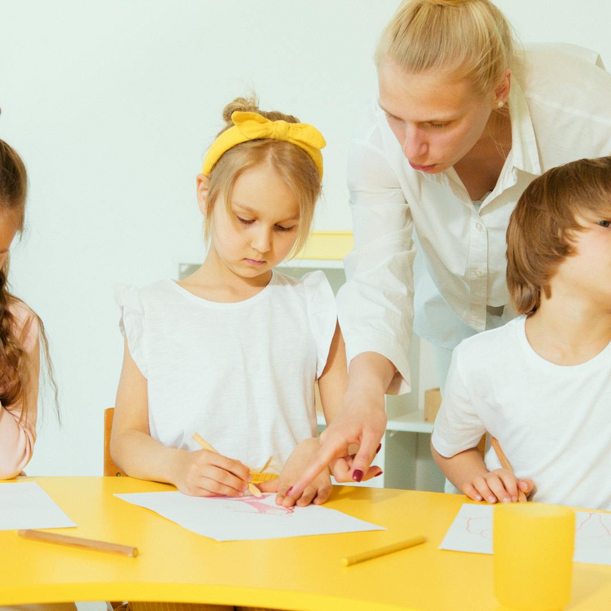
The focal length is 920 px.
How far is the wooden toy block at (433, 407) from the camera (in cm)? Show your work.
Edge pixels: (433, 388), (432, 423)
Physical size across the line of sight ~ 10.1 cm
Size in pixels = sqrt((433 - 432)**2 + (423 - 388)**2) = 35 px
Distance from the camera = focal length * physical size / size in pixels = 920 * 10.1 / 35 = 265.5 cm
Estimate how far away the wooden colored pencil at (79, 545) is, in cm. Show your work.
Edge pixels: (18, 532), (138, 552)
Physical size across the line of sight ~ 12.0 cm
Size in pixels = sqrt((138 - 18)**2 + (552 - 532)**2) = 122 px
Distance from the camera = focal length * physical size / size in pixels = 920 * 12.0 / 122 = 90.5 cm
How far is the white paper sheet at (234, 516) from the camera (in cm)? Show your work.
Edge pixels: (117, 494), (383, 528)
Physical size across the line of sight ~ 30.5 cm
Size in pixels = sqrt((383 - 117)**2 + (528 - 494)**2) = 268 px
Distance from the camera = focal length * physical size / size in pixels = 920 * 30.5 / 268 = 104.7 cm
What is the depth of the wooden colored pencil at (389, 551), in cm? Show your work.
Edge pixels: (342, 563), (426, 538)
Physical size across the line of sight ~ 8.4 cm
Size in pixels = sqrt((426 - 342)**2 + (563 - 538)**2) = 88 px
Distance from the camera = focal length * physical size / size in pixels = 920 * 8.4 / 88 = 87.8 cm
